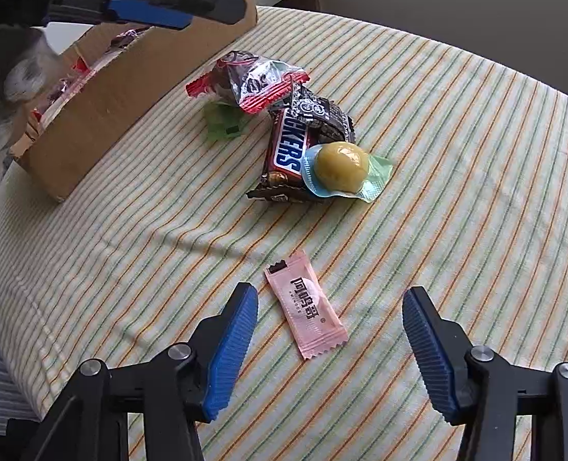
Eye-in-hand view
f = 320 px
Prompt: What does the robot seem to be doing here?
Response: Picking up small wrapped snacks

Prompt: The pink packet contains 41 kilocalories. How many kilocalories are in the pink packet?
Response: The pink packet contains 41 kilocalories.

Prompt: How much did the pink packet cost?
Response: Can't tell from the photo.

Prompt: The yellow jelly cup at pixel (340, 166) is how far from the camera? Measure in cm. A rough figure will do. Return JSON.
Response: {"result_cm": 14}

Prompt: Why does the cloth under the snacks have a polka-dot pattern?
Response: The cloth actually has stripes, not polka dots.

Prompt: Give me the depth of pixel (417, 234). Measure in cm. A rough figure will do. Return JSON.
Response: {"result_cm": 14}

